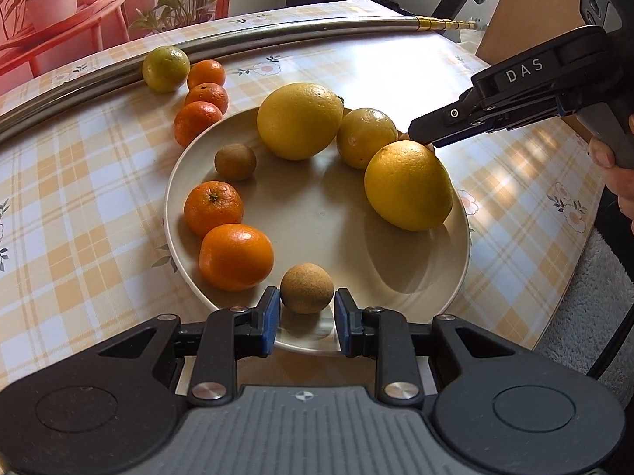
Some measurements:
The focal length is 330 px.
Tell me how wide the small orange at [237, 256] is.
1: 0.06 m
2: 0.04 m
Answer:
2
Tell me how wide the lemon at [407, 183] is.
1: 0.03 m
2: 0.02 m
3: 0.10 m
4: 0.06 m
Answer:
4
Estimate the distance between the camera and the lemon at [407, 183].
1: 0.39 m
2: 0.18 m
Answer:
2
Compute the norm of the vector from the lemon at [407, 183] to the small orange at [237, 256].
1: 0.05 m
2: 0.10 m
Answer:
2
